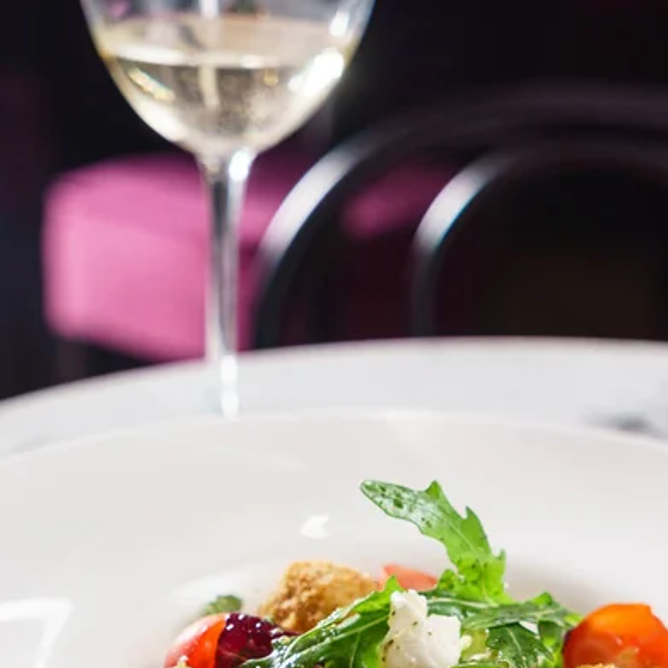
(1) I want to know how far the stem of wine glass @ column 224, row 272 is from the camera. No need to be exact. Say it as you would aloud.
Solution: Eighty centimetres.
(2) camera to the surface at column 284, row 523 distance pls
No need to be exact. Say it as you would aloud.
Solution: Seventy-one centimetres.
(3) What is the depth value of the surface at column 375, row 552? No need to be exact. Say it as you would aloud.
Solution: Seventy-one centimetres.
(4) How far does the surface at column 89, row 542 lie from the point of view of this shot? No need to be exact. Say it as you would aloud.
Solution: Sixty-six centimetres.
